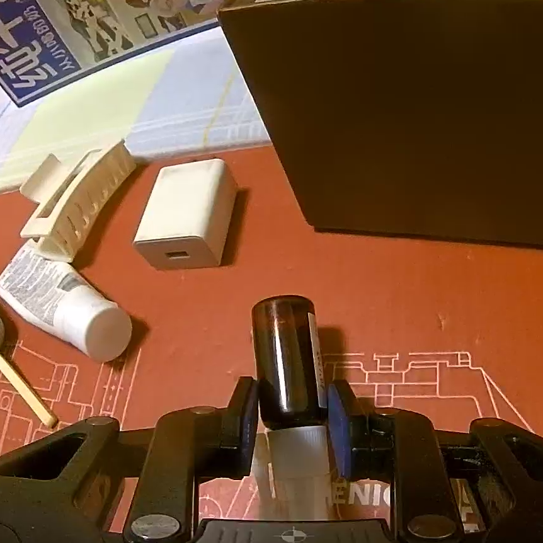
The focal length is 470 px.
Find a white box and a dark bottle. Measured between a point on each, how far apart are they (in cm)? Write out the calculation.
White box: at (187, 215), depth ~ 22.1 cm
Dark bottle: at (285, 335), depth ~ 14.2 cm
Gap across the image ~ 6.7 cm
Depth gap = 22.1 - 14.2 = 7.9 cm
Total distance = sqrt(gap across the image**2 + depth gap**2) = sqrt(6.7**2 + 7.9**2) = 10.4 cm
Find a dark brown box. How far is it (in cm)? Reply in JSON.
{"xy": [488, 50], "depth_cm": 11.4}
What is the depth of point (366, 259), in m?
0.211
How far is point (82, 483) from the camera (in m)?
0.066
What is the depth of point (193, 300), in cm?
22.5
